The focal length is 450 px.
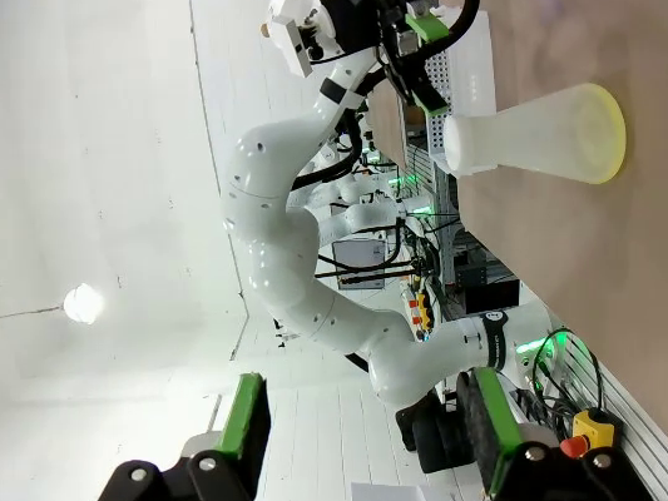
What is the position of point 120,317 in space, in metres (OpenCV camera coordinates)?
(-2.519, 0.771, 4.897)

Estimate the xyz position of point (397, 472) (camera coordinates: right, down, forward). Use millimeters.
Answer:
(386, 1368, 2534)

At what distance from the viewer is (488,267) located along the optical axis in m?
2.090

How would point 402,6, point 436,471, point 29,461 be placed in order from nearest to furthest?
point 402,6, point 436,471, point 29,461

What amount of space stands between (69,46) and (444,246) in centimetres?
440.9

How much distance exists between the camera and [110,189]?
4.448 meters

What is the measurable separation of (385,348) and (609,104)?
2.001 feet

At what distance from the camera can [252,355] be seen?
13.934ft

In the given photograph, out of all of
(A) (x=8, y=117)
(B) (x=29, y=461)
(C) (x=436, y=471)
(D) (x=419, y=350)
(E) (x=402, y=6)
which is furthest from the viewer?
(A) (x=8, y=117)

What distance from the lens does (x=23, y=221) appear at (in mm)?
4377

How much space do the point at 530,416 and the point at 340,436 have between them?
218.8 centimetres

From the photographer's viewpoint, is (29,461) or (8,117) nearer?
(29,461)

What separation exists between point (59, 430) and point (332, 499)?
2517mm

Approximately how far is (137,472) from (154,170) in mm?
4818

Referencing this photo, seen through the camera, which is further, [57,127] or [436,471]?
[57,127]

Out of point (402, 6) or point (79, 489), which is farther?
point (79, 489)

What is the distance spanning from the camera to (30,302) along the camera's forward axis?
4.454 m

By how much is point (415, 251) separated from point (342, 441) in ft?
4.645

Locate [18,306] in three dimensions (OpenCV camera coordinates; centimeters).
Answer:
(-360.8, 59.8, 425.1)

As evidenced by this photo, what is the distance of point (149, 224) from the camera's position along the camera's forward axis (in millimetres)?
4617

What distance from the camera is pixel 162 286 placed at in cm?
485.0

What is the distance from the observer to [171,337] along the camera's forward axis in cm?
472.7

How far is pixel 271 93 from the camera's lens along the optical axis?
437.7 cm
